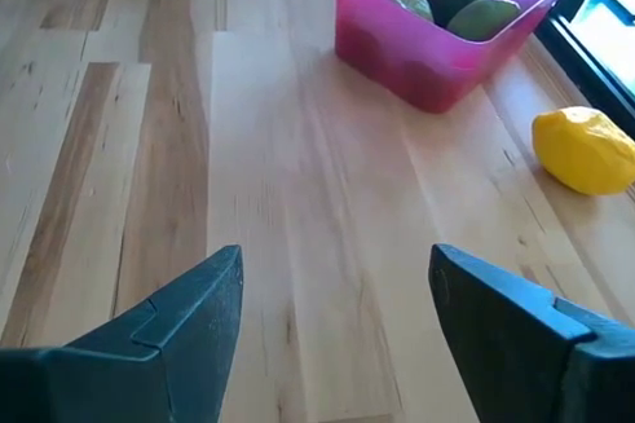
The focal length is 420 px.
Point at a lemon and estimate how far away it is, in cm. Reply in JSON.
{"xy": [591, 157], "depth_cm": 26.2}
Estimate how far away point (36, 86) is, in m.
0.282
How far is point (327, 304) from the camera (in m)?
0.214
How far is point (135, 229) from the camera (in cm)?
22.5
